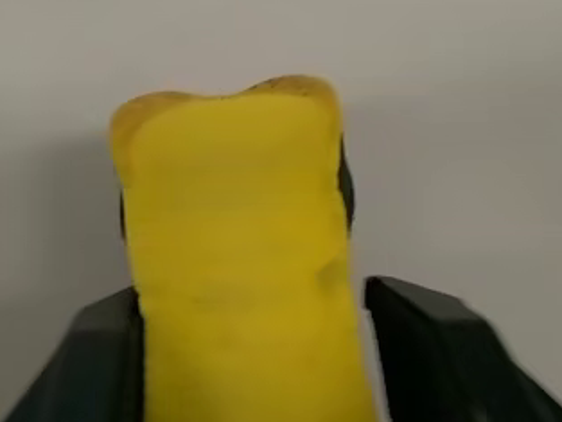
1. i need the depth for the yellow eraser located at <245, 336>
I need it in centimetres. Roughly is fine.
8 centimetres
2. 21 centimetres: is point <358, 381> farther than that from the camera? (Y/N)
N
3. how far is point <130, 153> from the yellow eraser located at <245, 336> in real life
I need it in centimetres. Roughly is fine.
3 centimetres
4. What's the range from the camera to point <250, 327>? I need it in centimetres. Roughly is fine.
9 centimetres
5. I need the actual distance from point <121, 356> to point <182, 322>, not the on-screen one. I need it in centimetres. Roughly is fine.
1 centimetre
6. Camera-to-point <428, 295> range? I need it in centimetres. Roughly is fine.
10 centimetres
